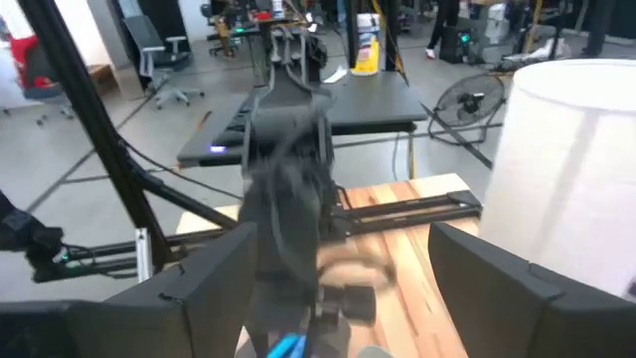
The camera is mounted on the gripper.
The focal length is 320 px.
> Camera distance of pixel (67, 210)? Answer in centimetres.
Estimated at 238.7 cm.
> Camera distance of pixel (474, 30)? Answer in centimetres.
Estimated at 473.1 cm.
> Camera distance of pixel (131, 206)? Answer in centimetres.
Estimated at 62.2 cm.
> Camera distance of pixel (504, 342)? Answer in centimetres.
Estimated at 7.2 cm.
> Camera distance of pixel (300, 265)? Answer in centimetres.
Estimated at 23.9 cm.
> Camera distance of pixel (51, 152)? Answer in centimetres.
Estimated at 333.6 cm.
